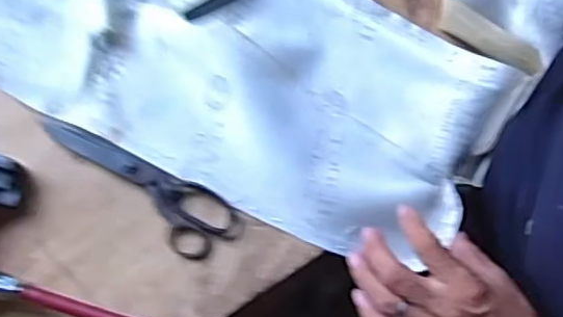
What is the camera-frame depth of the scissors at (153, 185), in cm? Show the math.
Edge pixels: (43, 117), (213, 250)
Physical span across the view ≈ 18.9 cm
Apparent span = √((213 − 43)² + (250 − 117)²) = 216 px
Focal length ≈ 660 px
Depth = focal length × physical span / apparent span = 660 × 18.9 / 216 = 57.7 cm
